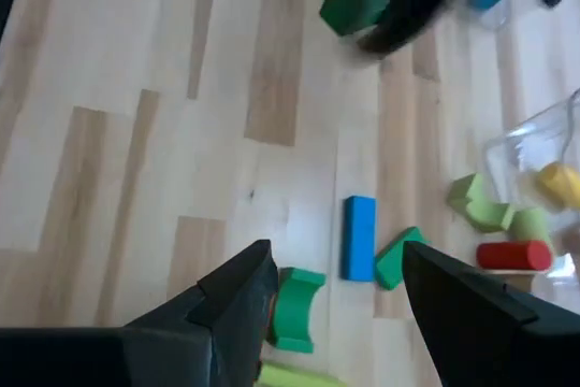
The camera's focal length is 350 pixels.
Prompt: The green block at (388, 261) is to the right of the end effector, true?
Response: Yes

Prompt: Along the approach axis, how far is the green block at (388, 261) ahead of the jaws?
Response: Approximately 0.175 meters

